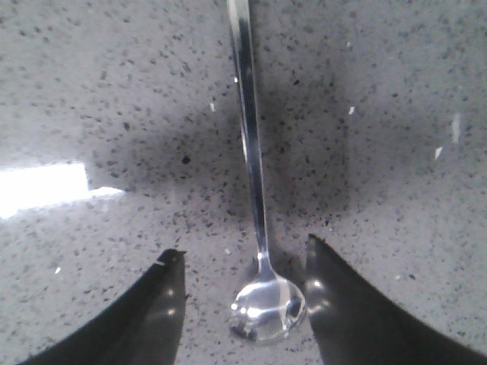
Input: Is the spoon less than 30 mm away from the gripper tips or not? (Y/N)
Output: N
